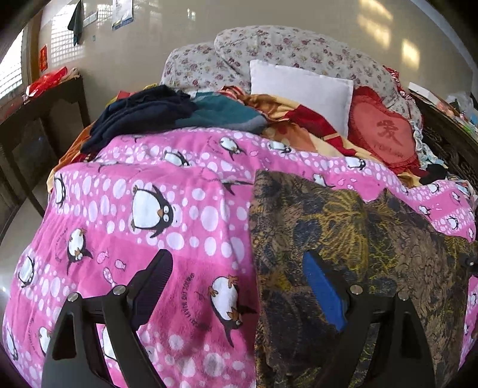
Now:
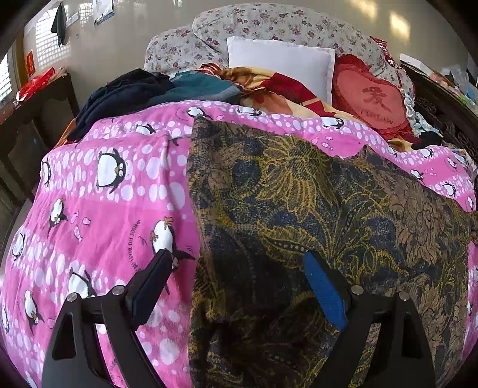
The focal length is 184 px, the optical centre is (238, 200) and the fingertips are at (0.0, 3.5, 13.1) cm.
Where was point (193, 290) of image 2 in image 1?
[256, 343]
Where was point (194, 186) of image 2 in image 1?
[258, 249]
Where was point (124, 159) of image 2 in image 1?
[169, 202]
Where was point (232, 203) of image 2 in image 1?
[293, 265]
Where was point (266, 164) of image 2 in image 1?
[326, 220]
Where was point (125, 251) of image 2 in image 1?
[178, 305]
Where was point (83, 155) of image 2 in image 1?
[111, 184]
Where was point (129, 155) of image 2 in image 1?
[177, 199]
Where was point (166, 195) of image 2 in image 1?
[231, 253]
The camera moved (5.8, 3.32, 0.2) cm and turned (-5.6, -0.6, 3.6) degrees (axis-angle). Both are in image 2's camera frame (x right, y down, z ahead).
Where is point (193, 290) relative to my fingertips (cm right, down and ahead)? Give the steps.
Match in image 1: (256, 343)
Lens distortion: too large to triangulate
Depth by eye ~ 12.6 cm
Right of the camera ~ -3.4 cm
Down from the camera ~ 6.9 cm
From the fingertips = (right, down, depth) - fingertips = (-3.4, 6.9, 12.6) - (0.0, 3.5, 13.1) = (-3.4, 3.4, -0.5) cm
Would closing now pinch that exact spot? no
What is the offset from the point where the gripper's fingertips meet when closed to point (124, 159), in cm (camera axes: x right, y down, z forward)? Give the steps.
Match in image 1: (169, 202)
Lens distortion: too large to triangulate
Depth by eye ~ 16.7 cm
Right of the camera ~ -12.2 cm
Down from the camera ~ -4.4 cm
From the fingertips = (right, down, depth) - fingertips = (-12.2, -4.4, 16.7) - (0.0, 3.5, 13.1) = (-12.2, -7.9, 3.6) cm
Would closing now pinch that exact spot? no
